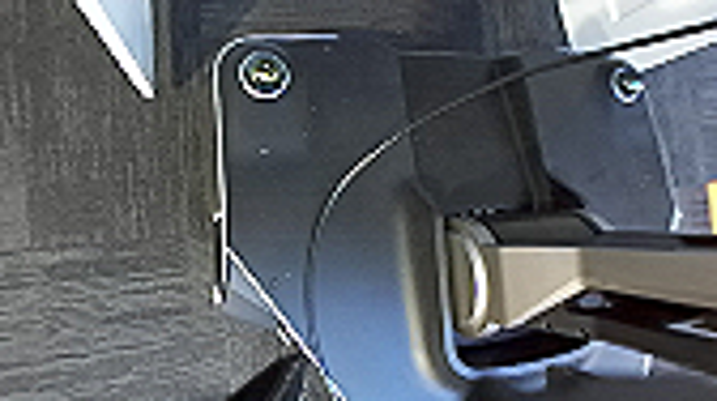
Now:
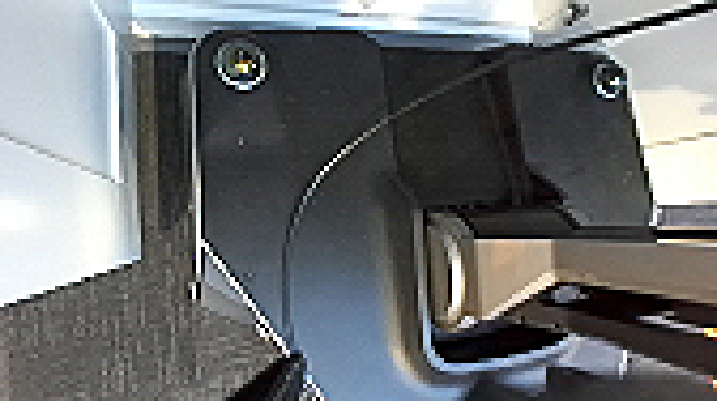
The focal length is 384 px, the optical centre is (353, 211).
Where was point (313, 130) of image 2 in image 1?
[335, 138]
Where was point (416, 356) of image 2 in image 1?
[437, 360]
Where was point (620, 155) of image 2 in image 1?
[640, 160]
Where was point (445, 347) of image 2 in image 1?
[467, 353]
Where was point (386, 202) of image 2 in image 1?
[407, 209]
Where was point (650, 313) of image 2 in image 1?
[678, 321]
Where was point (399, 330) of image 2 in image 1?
[420, 335]
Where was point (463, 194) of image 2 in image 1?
[482, 199]
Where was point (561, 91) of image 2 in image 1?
[579, 96]
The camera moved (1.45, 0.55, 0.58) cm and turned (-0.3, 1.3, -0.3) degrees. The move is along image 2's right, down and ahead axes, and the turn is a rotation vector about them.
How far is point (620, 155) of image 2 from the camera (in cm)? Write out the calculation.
Match in image 1: (640, 160)
Lens distortion: small
Without the rotation = (640, 160) rotated by (0.3, -1.3, 0.3) degrees = (627, 160)
Shift in x = 627 - 620 = 7 px, too small to triangulate
Depth by eye: about 57.2 cm
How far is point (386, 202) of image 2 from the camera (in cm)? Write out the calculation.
Match in image 1: (407, 209)
Lens distortion: small
Without the rotation = (407, 209) rotated by (0.3, -1.3, 0.3) degrees = (398, 207)
Shift in x = 398 - 386 = 12 px
Pixels from centre = 398 - 353 = 45 px
Depth = (focal length * move right - pixels from centre * move ahead) / shift = (384 * 1.45 - 45 * 0.58) / 12 = (556.8 - 26.1) / 12 = 530.7 / 12 = 44.2 cm
